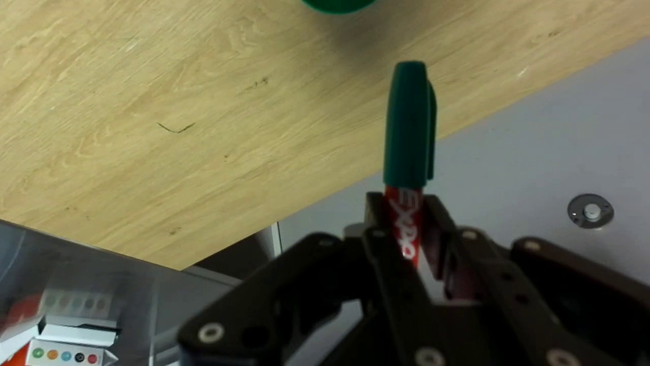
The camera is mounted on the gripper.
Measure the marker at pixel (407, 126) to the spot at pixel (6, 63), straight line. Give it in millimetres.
about 374 millimetres
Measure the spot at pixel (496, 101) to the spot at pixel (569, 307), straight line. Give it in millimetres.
about 436 millimetres
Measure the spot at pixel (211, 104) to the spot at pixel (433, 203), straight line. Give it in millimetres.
about 318 millimetres
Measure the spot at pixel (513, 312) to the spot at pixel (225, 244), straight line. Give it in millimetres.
about 613 millimetres
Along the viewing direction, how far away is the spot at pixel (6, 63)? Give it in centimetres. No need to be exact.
about 33 centimetres
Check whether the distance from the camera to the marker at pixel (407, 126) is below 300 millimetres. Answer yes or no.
yes
